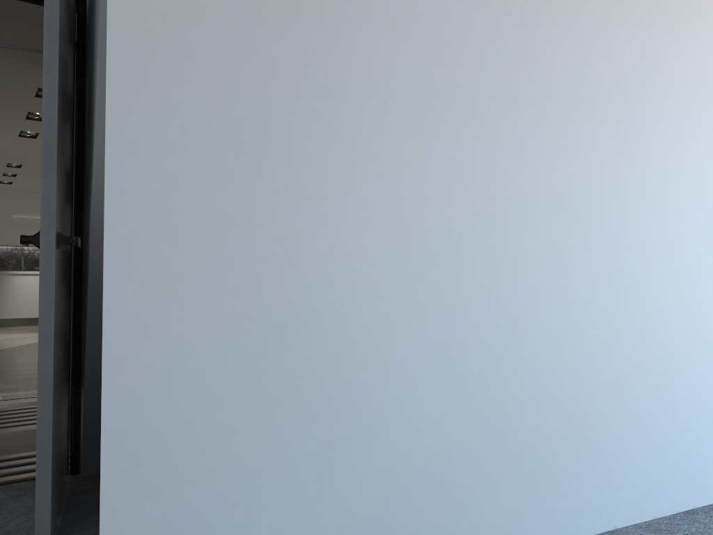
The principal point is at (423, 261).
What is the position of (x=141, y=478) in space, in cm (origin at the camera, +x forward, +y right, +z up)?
(139, -64, -49)

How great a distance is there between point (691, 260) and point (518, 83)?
96cm

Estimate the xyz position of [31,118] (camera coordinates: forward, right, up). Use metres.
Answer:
(6.36, -4.07, 1.48)

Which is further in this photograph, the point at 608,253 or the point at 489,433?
the point at 608,253

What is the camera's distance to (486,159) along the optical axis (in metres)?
1.86

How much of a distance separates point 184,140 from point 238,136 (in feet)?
0.41

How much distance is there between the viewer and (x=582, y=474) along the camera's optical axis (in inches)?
78.9

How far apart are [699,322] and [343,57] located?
160 cm

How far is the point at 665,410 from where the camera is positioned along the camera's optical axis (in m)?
2.20

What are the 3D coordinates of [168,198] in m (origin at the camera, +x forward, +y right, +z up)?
(1.43, -0.60, 0.15)

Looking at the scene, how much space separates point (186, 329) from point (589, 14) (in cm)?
163

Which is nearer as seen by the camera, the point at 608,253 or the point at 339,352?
the point at 339,352

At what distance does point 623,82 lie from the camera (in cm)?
214

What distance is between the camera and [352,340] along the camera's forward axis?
64.6 inches

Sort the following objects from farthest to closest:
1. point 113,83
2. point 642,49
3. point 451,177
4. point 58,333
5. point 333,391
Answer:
point 642,49 → point 58,333 → point 451,177 → point 333,391 → point 113,83

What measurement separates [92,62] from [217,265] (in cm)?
109

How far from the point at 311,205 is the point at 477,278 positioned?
1.80 feet

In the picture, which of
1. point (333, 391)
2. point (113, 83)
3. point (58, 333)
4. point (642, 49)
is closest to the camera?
point (113, 83)

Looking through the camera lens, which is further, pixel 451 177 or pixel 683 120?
pixel 683 120

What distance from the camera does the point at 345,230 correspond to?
1.64m

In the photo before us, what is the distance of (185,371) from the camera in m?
1.44

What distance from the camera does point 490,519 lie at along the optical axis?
6.01ft

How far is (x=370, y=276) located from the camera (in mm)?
1670
